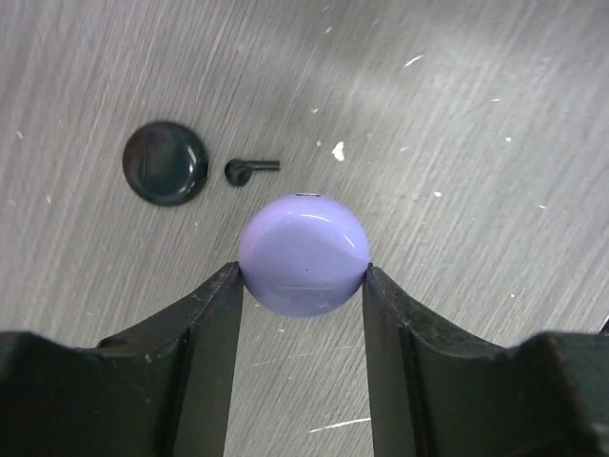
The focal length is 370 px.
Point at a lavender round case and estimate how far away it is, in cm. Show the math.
Location: (303, 247)
Edges: (258, 300), (349, 209)
Size in pixels = sqrt((349 - 258)^2 + (300 - 209)^2) = 129 px
Actual size: about 4.7 cm
Depth = focal length * actual size / size in pixels = 370 * 4.7 / 129 = 13.5 cm
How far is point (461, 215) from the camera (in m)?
0.219
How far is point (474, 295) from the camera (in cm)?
22.6
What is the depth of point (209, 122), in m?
0.220
